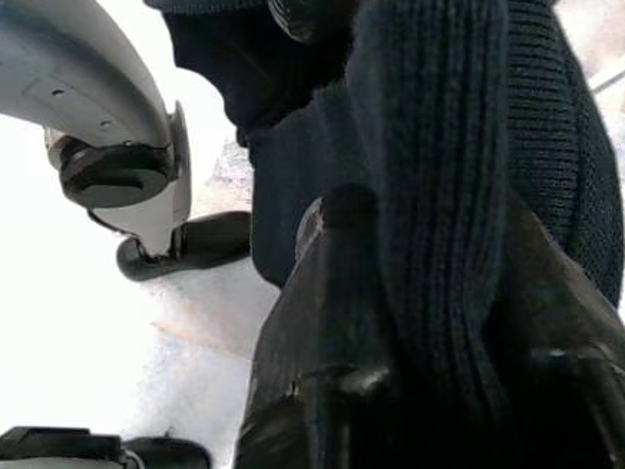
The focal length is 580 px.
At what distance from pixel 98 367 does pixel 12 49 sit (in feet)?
1.70

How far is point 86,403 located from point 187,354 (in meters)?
0.13

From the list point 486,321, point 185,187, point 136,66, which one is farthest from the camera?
point 185,187

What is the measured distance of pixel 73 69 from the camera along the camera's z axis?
33.6 cm

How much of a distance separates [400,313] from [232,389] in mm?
706

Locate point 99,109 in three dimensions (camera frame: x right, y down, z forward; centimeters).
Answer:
(-13.1, -7.7, 37.3)

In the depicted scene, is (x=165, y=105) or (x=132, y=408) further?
(x=132, y=408)

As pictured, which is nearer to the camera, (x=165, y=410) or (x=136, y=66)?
(x=136, y=66)

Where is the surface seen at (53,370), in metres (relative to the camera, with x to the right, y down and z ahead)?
(-0.314, 0.167, 0.736)

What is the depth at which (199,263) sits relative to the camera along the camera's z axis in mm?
758

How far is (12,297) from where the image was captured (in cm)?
76.2

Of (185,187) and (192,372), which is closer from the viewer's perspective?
(185,187)

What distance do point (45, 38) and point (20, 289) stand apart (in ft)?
1.76

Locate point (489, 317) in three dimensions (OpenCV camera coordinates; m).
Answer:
(0.019, 0.009, 0.061)

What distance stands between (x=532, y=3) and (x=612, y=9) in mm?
1016

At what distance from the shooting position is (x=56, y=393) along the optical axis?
72.8 cm

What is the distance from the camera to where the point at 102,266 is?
77.3 centimetres

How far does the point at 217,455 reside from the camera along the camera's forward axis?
2.329ft

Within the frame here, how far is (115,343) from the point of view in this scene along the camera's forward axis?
745 millimetres

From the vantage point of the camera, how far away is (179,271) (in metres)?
0.77

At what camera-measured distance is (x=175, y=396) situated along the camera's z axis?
72.8 cm

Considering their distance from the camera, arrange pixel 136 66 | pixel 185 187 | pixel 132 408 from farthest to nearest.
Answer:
pixel 132 408 > pixel 185 187 > pixel 136 66

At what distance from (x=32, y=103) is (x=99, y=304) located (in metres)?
0.46
